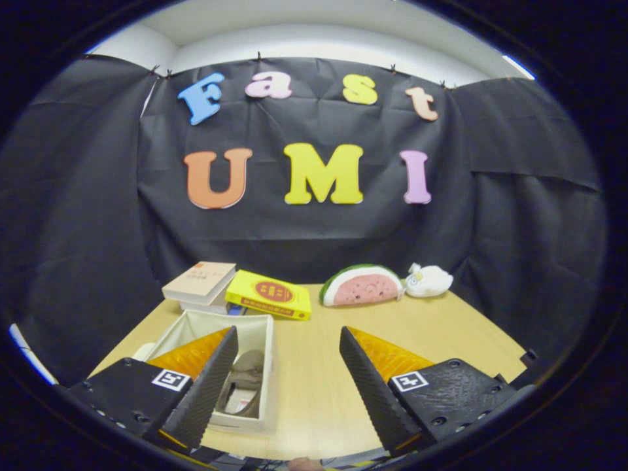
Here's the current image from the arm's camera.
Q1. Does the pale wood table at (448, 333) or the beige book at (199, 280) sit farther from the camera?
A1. The beige book

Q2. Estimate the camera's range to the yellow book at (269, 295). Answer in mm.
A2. 609 millimeters

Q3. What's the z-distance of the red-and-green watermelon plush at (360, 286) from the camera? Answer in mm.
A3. 664 millimeters

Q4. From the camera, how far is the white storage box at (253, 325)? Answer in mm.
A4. 360 millimeters

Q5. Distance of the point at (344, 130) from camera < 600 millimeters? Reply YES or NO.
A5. NO

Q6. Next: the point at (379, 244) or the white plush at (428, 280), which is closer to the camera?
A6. The white plush at (428, 280)

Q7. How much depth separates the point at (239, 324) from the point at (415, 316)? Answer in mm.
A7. 236 millimeters

